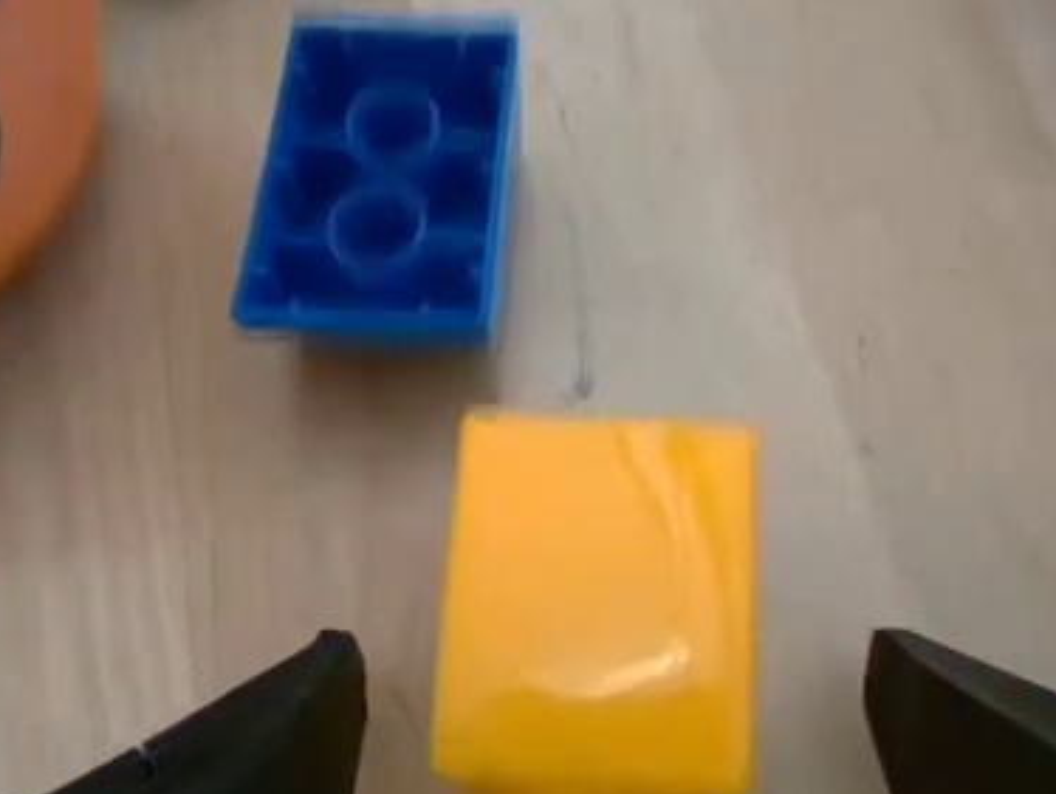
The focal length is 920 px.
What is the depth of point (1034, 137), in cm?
14.6
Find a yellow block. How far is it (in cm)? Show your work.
Location: (591, 719)
Opposite edges: (437, 705), (750, 721)
Size in pixels = √((750 − 437)² + (721 − 705)²) = 313 px
Actual size ≈ 3.0 cm
Depth = focal length × actual size / size in pixels = 920 × 3.0 / 313 = 8.8 cm
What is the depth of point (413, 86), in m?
0.12
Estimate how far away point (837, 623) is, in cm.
12.1
